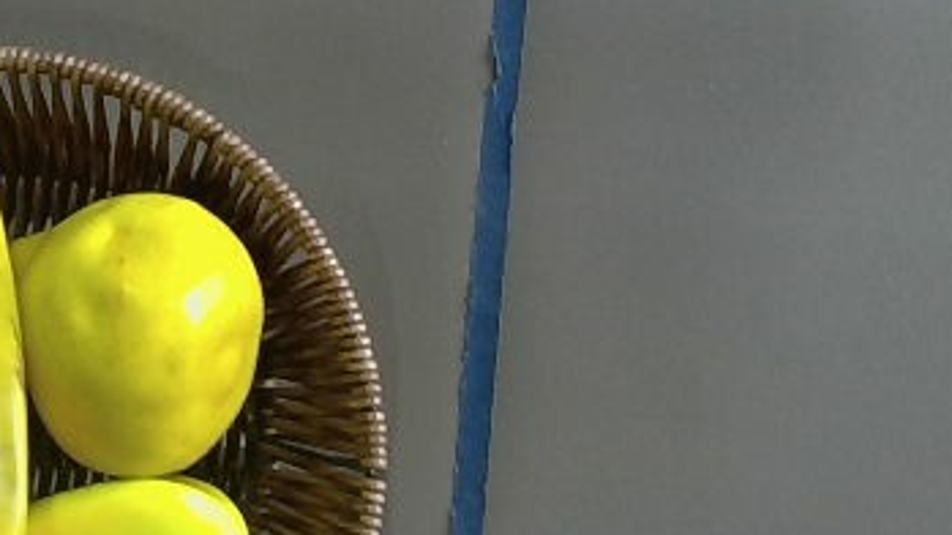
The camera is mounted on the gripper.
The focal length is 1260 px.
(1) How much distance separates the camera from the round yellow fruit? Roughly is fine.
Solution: 32 centimeters
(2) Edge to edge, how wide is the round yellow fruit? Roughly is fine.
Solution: 6 centimeters
